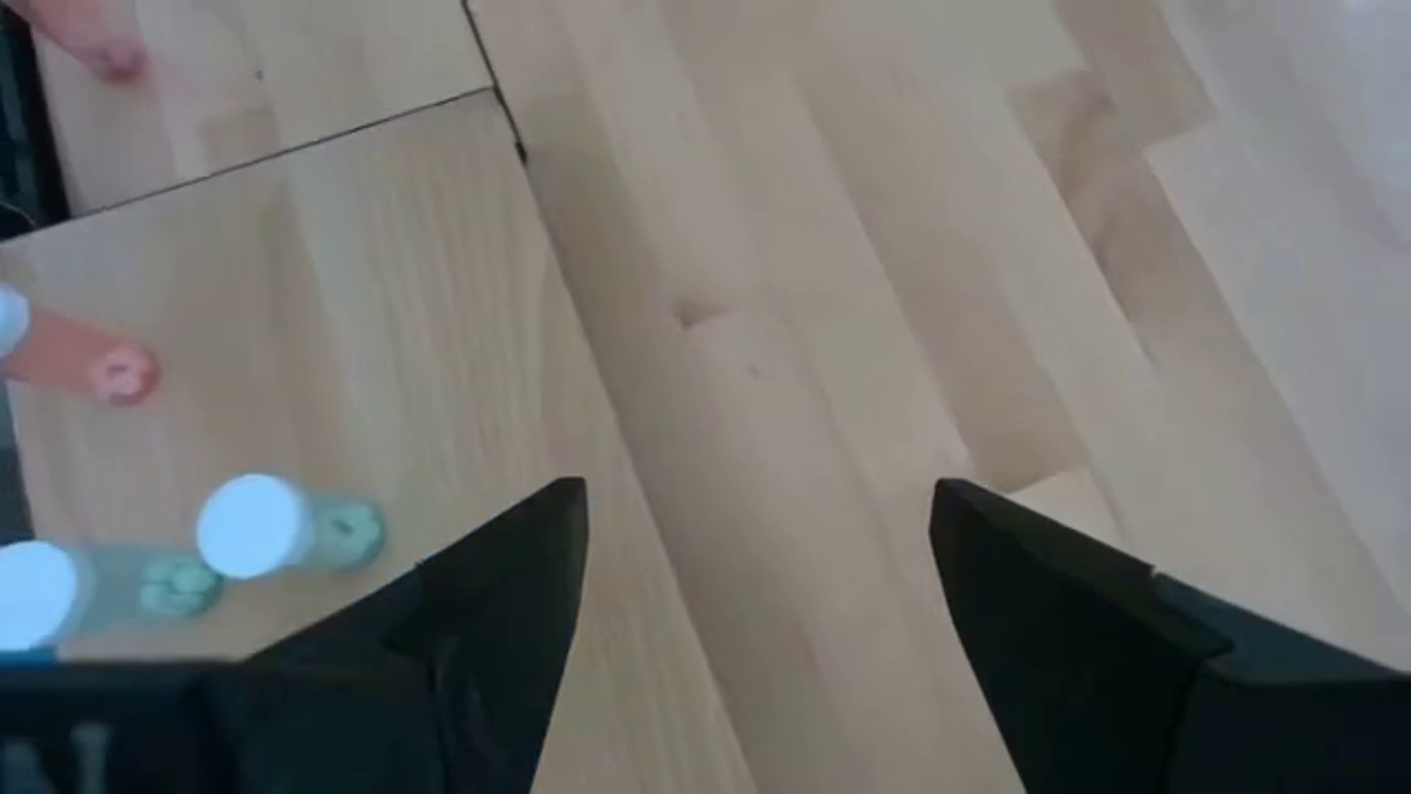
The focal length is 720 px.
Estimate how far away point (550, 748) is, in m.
0.230
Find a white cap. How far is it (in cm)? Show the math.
Position in the image: (256, 514)
Endpoints: (197, 527), (314, 527)
Span in the image = 314 − 197 = 117 px
Physical span ≈ 2.9 cm
Depth = focal length × physical span / span in the image = 720 × 2.9 / 117 = 17.8 cm
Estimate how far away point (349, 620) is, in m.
0.064
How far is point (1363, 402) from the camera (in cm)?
31.3
